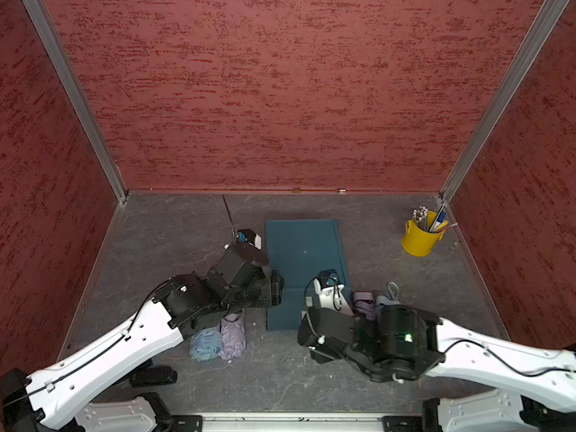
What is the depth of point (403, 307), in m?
0.440
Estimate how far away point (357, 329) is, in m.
0.460
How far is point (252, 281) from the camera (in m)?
0.539
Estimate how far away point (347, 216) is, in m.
1.182
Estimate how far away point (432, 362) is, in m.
0.398
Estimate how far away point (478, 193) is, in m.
1.100
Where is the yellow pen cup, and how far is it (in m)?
(418, 242), 1.032 m
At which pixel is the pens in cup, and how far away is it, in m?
(433, 221), 1.028 m
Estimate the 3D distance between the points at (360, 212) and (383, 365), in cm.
81.2
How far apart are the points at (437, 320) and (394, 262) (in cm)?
64.7
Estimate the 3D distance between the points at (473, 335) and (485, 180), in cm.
81.9
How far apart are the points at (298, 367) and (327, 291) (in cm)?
37.1
